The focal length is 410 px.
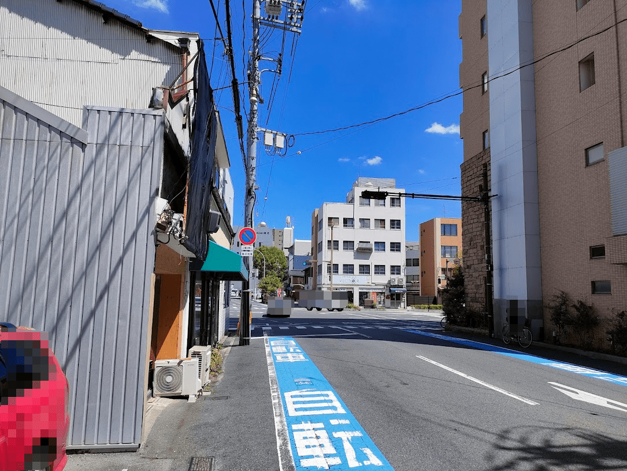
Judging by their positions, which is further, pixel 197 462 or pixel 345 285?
pixel 345 285

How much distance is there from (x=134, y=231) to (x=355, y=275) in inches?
2223

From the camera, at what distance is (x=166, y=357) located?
28.1ft

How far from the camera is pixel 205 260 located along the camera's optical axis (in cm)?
970

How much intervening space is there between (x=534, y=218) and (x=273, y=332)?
1305cm

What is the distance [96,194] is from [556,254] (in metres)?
16.7

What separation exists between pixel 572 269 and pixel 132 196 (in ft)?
51.7

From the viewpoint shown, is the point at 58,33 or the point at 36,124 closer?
the point at 36,124

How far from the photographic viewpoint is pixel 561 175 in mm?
16234

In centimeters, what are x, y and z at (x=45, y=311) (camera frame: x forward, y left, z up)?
(507, 329, -93)

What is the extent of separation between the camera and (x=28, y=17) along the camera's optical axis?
27.8 ft

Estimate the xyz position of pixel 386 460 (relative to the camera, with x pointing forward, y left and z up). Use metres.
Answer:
(4.92, -0.87, -2.67)

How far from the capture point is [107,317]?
205 inches

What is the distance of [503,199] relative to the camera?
19234 mm

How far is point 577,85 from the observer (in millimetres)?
15531

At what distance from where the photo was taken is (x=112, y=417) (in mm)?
5051

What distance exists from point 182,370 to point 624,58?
52.9ft

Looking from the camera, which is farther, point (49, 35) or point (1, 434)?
point (49, 35)

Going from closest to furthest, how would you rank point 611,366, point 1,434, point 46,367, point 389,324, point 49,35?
point 1,434, point 46,367, point 49,35, point 611,366, point 389,324

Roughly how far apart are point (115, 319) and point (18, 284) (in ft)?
3.93

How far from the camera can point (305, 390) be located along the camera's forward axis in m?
8.41

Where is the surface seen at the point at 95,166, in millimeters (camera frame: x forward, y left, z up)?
(5398, 2844, 901)

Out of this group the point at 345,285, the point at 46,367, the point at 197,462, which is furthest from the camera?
the point at 345,285
